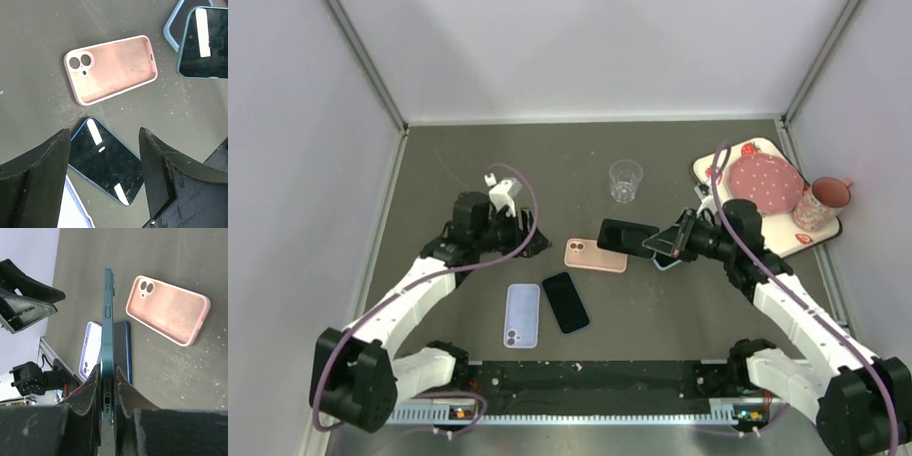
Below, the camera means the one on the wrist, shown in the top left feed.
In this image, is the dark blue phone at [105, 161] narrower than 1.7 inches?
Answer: No
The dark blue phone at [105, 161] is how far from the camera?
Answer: Around 11.3 inches
